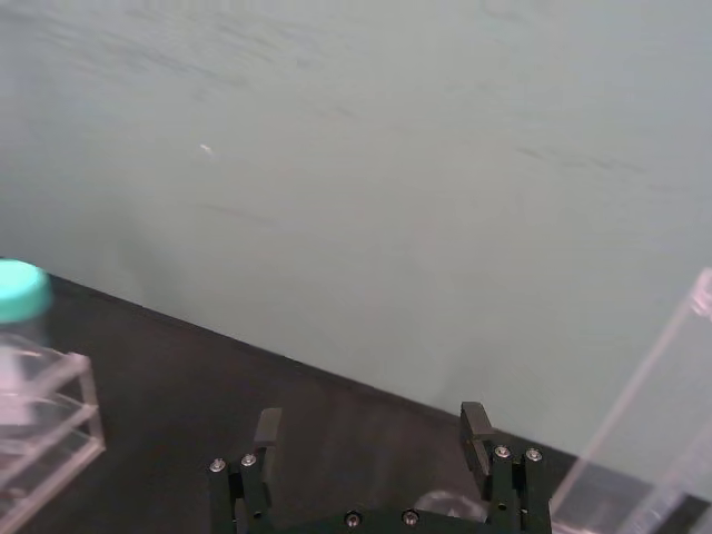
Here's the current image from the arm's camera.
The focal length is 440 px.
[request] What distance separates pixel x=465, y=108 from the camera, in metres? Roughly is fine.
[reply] It's 0.48 metres away.
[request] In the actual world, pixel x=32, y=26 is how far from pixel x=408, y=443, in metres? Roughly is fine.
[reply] The distance is about 0.69 metres.
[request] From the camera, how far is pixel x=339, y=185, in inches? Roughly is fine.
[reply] 22 inches.
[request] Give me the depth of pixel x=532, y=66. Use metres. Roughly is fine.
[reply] About 0.44 metres.
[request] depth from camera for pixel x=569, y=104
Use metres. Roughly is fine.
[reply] I'd estimate 0.45 metres.
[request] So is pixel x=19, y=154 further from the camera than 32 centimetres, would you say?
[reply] Yes.
